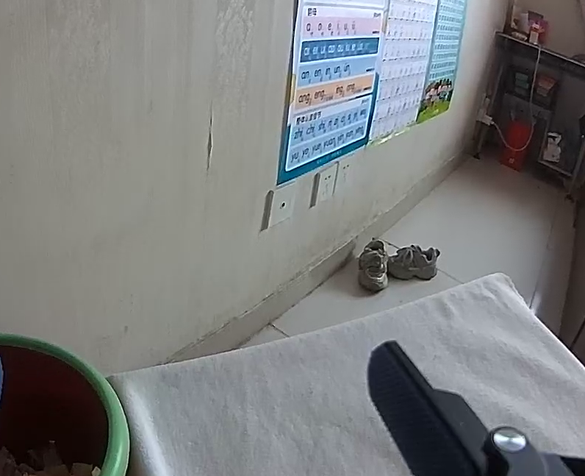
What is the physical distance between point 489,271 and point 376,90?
2.657 feet

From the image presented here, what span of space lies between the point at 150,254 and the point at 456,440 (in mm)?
656

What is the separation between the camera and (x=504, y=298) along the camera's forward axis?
0.601 metres

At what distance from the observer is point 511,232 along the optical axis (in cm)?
179.2

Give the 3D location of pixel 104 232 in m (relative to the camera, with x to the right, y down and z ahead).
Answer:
(-0.258, -0.006, 0.587)

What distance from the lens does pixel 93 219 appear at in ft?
1.838

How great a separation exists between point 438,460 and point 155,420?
13.29 inches

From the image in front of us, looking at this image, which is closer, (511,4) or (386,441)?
(386,441)

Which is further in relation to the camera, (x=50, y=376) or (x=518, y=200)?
(x=518, y=200)

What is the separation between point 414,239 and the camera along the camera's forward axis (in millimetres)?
1605

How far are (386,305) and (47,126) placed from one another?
1.038 meters

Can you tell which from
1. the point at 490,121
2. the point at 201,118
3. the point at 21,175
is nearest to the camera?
the point at 21,175

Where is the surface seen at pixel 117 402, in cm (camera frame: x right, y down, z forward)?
(-13.8, 13.8, 33.5)

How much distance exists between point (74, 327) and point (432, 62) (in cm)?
132.2

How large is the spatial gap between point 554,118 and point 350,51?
2.083 m

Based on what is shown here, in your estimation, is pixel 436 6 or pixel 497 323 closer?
pixel 497 323

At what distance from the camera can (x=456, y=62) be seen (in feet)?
5.327

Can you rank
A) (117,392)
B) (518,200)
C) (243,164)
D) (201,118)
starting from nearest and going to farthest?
(117,392) → (201,118) → (243,164) → (518,200)

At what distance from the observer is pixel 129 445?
32.3 cm

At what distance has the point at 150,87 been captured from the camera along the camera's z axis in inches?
21.39

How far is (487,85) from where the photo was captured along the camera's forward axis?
7.583 feet

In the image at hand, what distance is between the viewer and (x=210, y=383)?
410mm

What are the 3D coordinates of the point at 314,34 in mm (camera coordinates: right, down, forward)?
(55, -377, 789)
